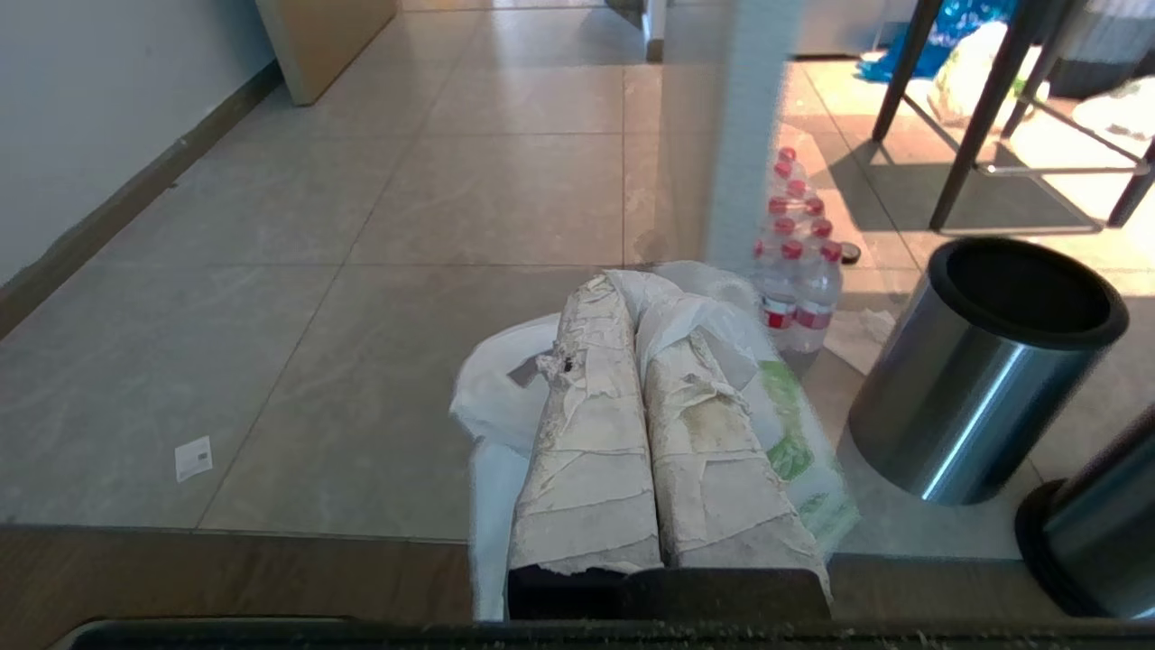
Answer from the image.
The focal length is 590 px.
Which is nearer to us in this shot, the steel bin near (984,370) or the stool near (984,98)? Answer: steel bin
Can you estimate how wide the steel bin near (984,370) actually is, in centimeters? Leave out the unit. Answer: 21.4
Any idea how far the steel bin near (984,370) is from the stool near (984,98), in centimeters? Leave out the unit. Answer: 70.4
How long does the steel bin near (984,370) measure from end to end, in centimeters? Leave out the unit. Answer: 37.3
